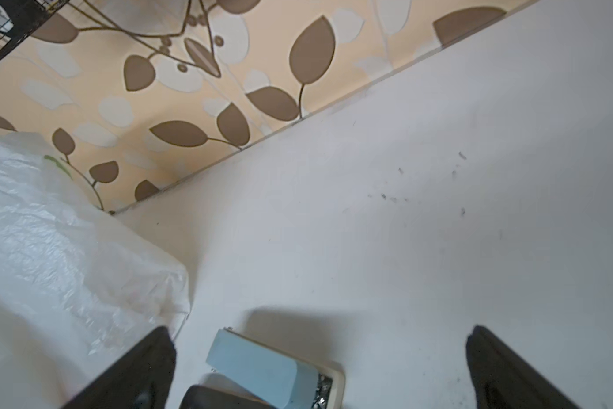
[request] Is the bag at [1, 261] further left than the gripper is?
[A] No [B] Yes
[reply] B
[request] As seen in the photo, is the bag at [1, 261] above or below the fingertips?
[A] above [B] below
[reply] A
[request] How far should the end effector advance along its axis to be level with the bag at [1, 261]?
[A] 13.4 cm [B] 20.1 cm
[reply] B
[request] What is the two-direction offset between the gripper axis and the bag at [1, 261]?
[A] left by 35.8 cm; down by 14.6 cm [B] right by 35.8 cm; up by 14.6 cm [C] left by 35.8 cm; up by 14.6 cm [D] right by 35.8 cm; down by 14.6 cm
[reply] A
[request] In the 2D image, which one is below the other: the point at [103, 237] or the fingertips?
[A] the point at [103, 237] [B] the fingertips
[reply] B
